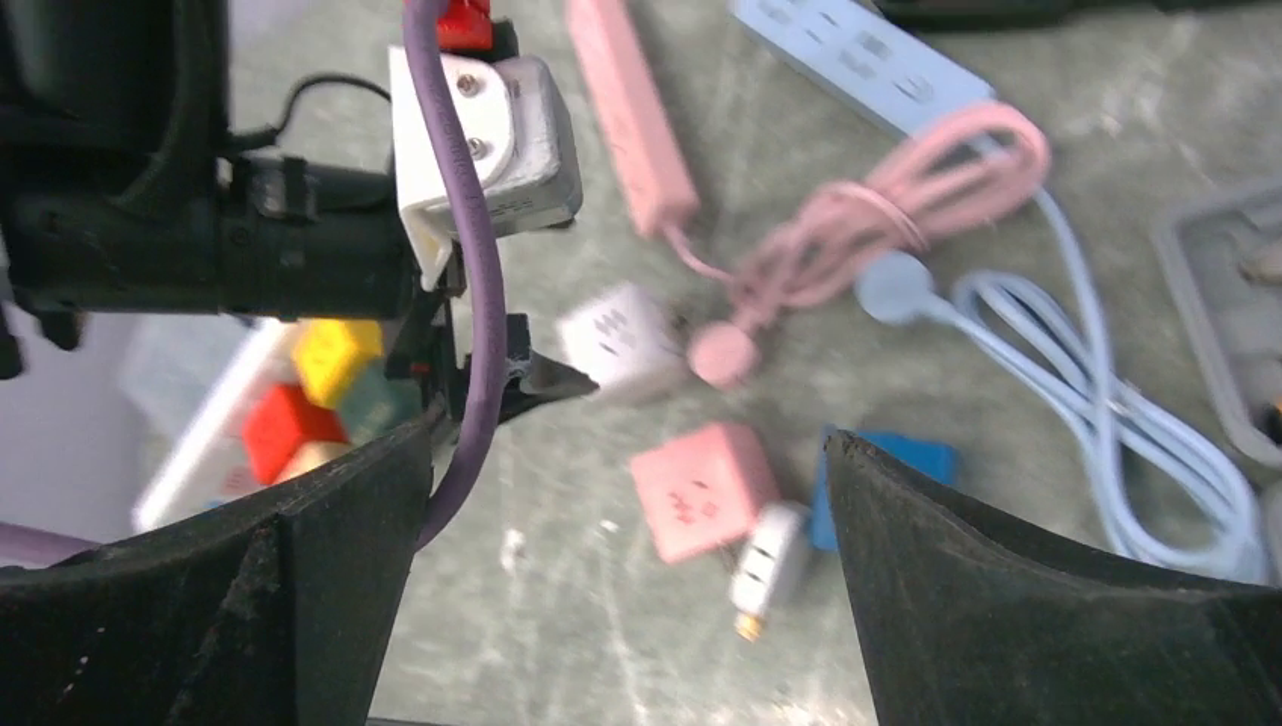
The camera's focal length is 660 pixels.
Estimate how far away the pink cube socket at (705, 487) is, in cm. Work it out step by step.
Physical size ≈ 5.9 cm
Edges: (687, 436), (726, 544)
Apparent size = sqrt((726 - 687)^2 + (544 - 436)^2) = 115 px
Depth = focal length * physical size / apparent size = 660 * 5.9 / 115 = 33.9 cm
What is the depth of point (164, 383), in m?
0.640
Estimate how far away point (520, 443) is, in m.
0.479
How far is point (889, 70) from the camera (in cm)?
36.6
